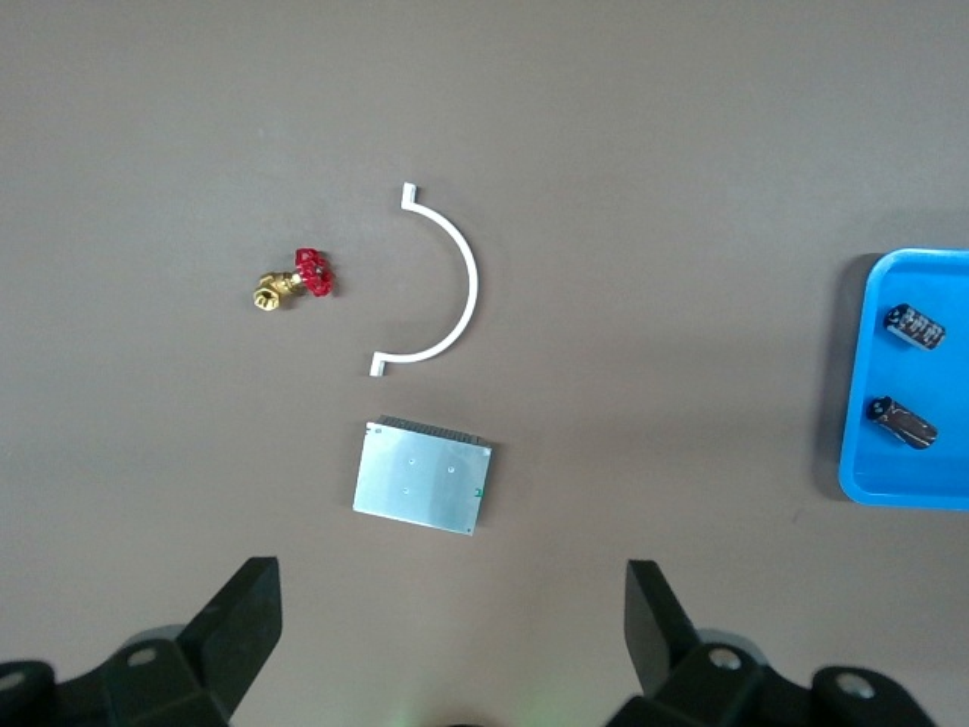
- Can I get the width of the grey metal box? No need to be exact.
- The grey metal box: about 13 centimeters.
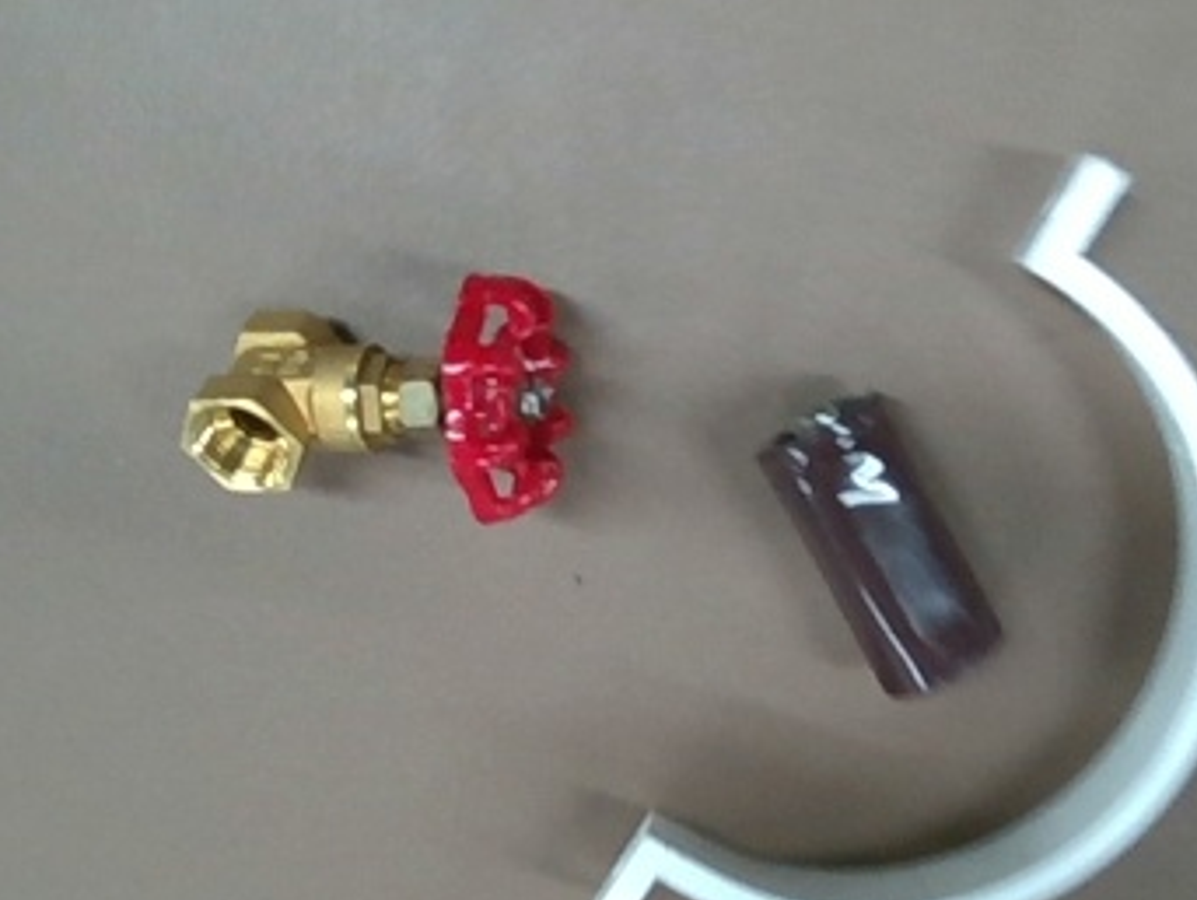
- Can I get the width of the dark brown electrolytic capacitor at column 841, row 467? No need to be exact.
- The dark brown electrolytic capacitor at column 841, row 467: about 3 centimeters.
